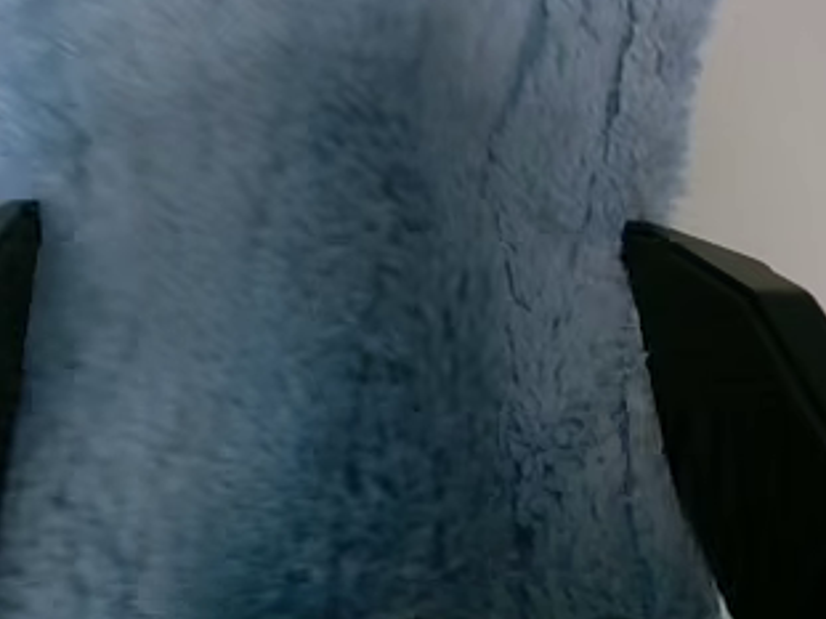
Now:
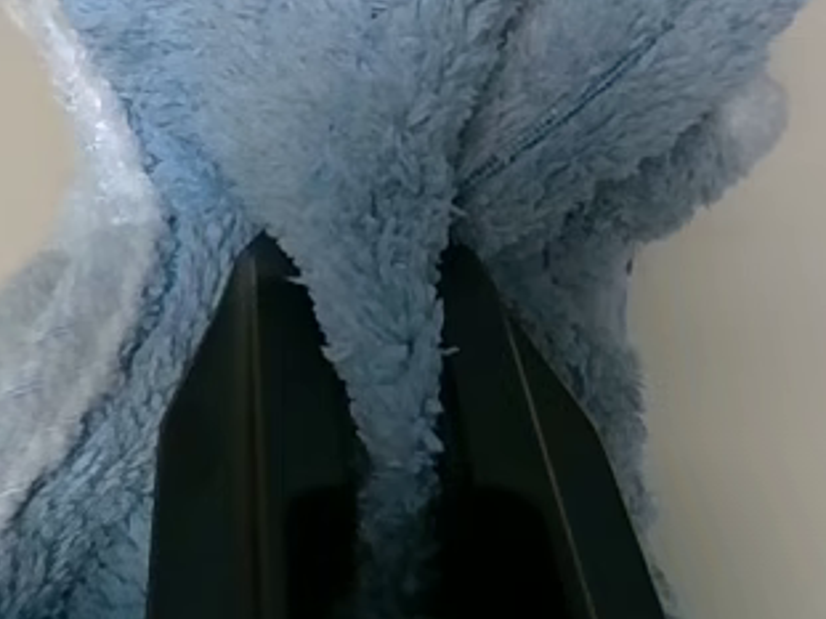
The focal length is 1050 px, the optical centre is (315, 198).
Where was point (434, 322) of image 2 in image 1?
moved
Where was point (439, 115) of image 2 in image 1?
moved
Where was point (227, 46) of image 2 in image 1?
moved
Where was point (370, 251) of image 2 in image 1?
moved
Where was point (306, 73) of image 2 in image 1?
moved
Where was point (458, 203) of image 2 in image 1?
moved
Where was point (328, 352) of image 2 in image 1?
moved
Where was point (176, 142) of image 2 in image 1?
moved
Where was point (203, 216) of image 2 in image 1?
moved
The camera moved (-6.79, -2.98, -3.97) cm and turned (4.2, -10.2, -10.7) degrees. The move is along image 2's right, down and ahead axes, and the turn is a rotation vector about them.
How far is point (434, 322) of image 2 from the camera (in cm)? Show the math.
Match in image 1: it moved, so can't triangulate
Estimated depth ≈ 10.8 cm
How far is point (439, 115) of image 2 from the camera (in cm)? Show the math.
Match in image 1: it moved, so can't triangulate
Estimated depth ≈ 12.0 cm
